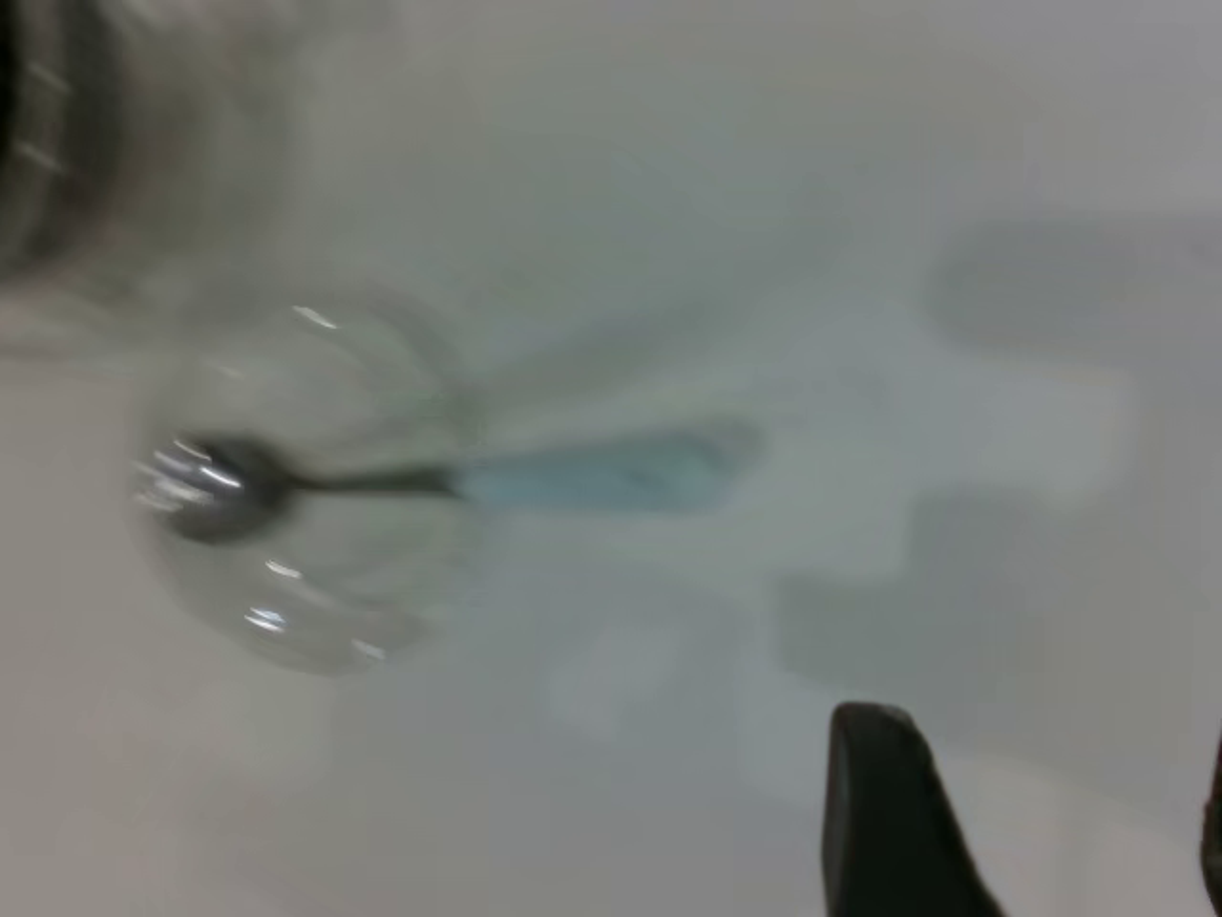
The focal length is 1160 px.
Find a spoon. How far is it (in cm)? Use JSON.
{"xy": [222, 488], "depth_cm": 29.2}
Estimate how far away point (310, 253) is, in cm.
28.3
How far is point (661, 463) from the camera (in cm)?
27.0
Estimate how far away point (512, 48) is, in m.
0.269
